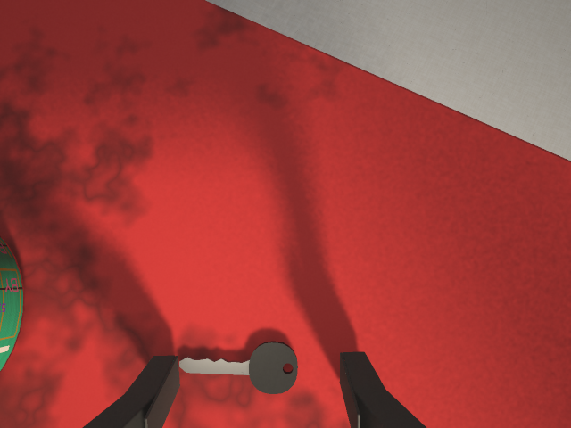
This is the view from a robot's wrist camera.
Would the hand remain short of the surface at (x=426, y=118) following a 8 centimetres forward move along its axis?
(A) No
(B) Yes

A

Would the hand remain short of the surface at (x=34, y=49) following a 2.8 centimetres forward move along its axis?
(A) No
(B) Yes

B

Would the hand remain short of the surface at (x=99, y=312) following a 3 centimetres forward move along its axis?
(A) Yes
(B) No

B

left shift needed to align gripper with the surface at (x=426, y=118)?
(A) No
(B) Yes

A

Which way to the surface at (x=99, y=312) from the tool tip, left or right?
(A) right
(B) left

B

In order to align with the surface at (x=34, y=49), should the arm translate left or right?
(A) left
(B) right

A

